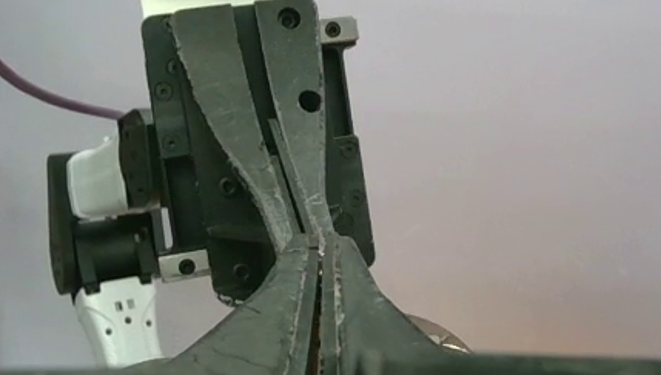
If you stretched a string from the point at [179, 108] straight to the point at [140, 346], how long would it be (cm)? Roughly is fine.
~39 cm
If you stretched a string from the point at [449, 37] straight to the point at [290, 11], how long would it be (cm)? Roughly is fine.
~54 cm
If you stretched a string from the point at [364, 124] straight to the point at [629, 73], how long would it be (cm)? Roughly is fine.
~32 cm
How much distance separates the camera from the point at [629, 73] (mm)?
771 mm.
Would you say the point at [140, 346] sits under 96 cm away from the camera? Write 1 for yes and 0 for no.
1
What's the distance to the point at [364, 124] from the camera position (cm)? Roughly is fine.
Approximately 75 cm.
